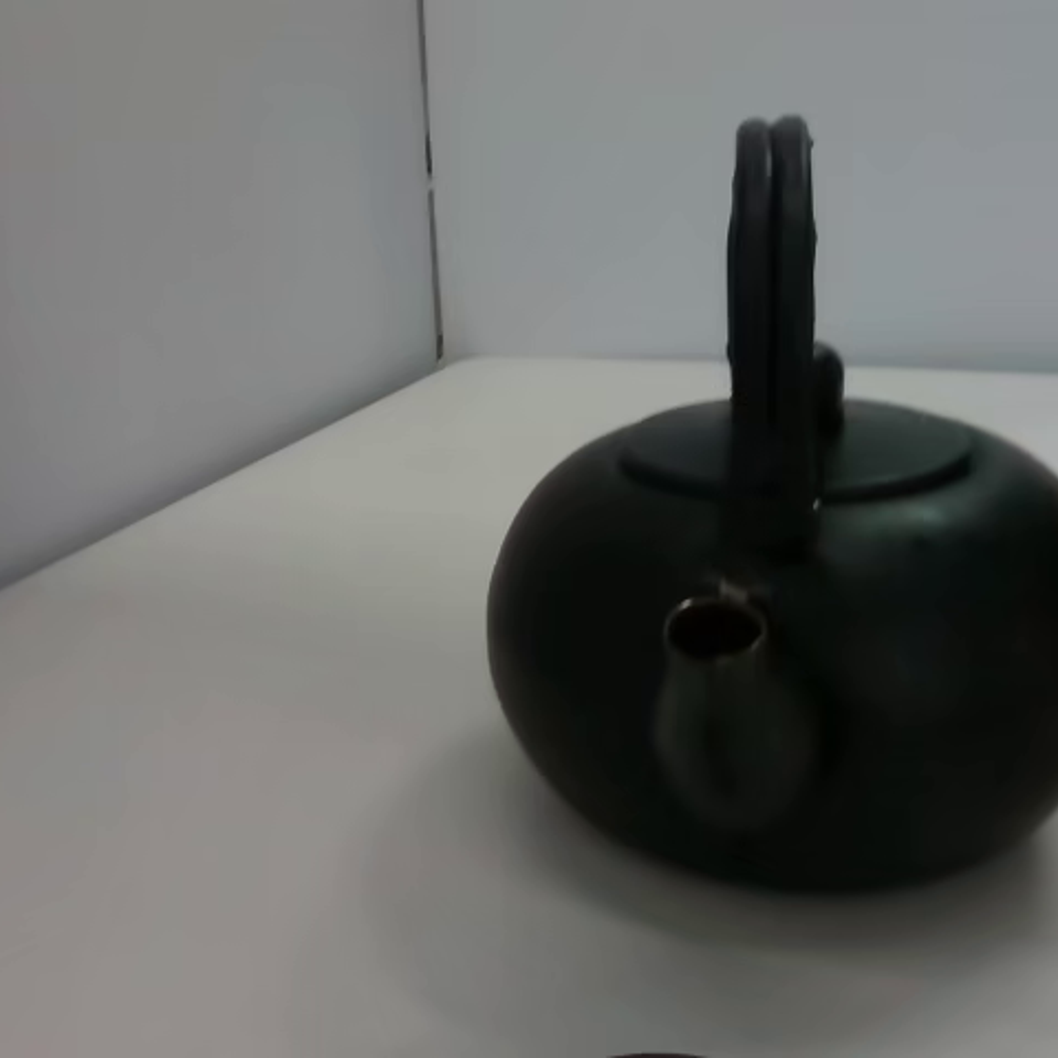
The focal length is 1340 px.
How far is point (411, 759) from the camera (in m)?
0.357
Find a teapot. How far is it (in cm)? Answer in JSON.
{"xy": [801, 684], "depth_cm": 24.8}
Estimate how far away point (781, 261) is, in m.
0.253
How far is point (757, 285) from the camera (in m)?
0.255
